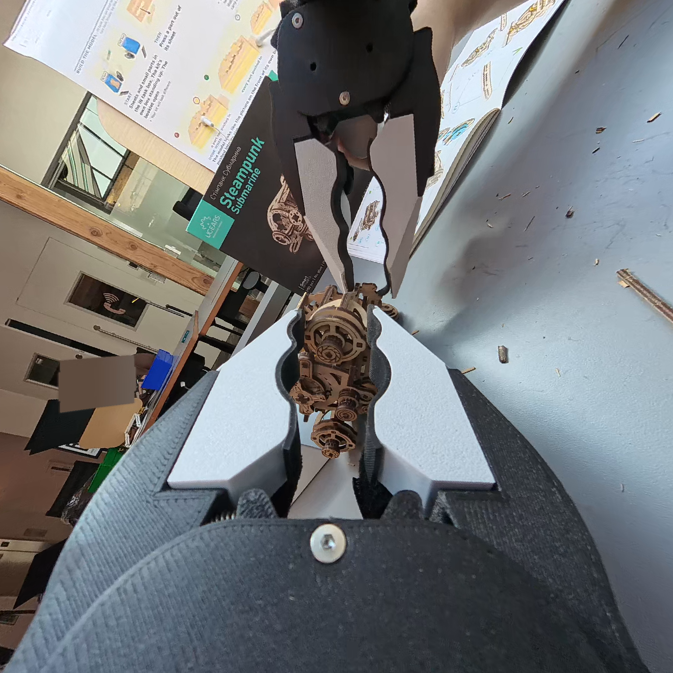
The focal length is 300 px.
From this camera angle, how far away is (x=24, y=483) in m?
4.50

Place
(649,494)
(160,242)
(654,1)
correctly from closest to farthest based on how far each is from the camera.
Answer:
(649,494), (654,1), (160,242)

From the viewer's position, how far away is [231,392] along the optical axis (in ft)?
0.28

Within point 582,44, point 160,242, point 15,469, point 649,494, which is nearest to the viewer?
point 649,494

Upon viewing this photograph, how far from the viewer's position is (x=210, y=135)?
0.42 metres

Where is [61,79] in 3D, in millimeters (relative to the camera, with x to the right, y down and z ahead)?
(-2627, -2454, 2853)

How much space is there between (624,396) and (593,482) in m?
0.04

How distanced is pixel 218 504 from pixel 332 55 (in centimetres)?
20.3

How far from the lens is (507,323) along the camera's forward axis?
0.17 m

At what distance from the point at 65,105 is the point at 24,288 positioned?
211.6 cm

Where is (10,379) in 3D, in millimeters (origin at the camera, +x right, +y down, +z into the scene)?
(-4104, 549, 3762)

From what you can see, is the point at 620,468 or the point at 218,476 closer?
the point at 218,476

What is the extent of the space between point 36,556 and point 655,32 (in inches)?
104.17

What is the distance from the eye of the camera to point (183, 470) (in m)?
0.07

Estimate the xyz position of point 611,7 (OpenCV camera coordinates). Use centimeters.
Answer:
(18.7, -22.4, 20.1)

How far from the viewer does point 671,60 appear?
153 mm

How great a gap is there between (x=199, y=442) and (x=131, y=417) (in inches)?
89.21

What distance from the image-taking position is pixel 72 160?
3.21 metres

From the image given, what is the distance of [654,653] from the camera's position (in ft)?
0.28

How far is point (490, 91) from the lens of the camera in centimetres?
26.1

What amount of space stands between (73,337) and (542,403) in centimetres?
518.7

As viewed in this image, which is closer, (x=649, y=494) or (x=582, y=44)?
(x=649, y=494)

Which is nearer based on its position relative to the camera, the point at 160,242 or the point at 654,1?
the point at 654,1
